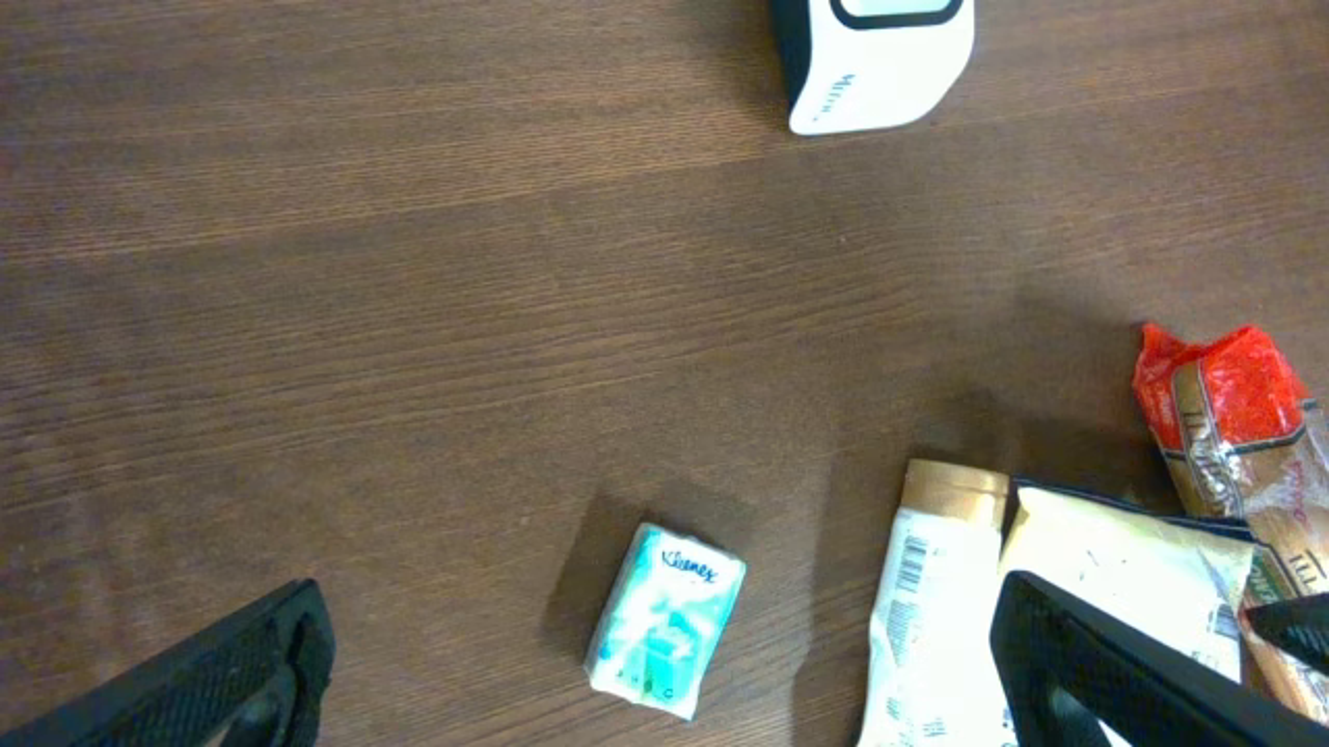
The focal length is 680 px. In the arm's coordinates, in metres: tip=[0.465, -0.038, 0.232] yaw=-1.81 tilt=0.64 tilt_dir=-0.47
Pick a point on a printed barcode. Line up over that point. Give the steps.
Printed barcode: at (916, 546)
Spot straight below the gripper: (579, 521)
Error right in the image ≈ 0.167 m
Error up in the image ≈ -0.012 m
Image right, in the arm's axes = (cos(yaw), sin(yaw)) = (cos(-1.81), sin(-1.81)) = (-0.237, -0.972)
Image up, in the arm's axes = (-sin(yaw), cos(yaw)) = (0.972, -0.237)
Move = error right · image right + error up · image up = 0.167 · (-0.237, -0.972) + (-0.012) · (0.972, -0.237) = (-0.051, -0.159) m
Target = tip + move = (0.465, -0.038) + (-0.051, -0.159) = (0.414, -0.197) m
Length of the move = √((-0.051)² + (-0.159)²) = 0.167 m
Lined up before the move (within 0.02 m)? 0.167 ≥ 0.02, so no
